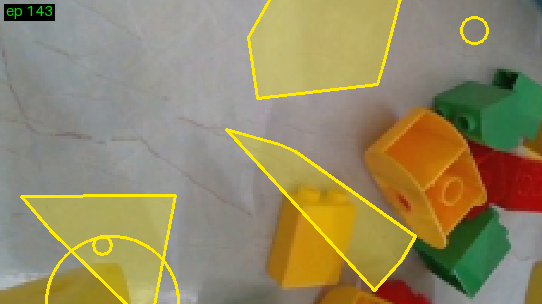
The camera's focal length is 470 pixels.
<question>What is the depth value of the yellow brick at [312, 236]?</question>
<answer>The yellow brick at [312, 236] sits 20.5cm from the camera.</answer>
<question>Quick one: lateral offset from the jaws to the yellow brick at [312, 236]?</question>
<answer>In the left-right direction, the yellow brick at [312, 236] is displaced from the claw by 0.5cm left.</answer>
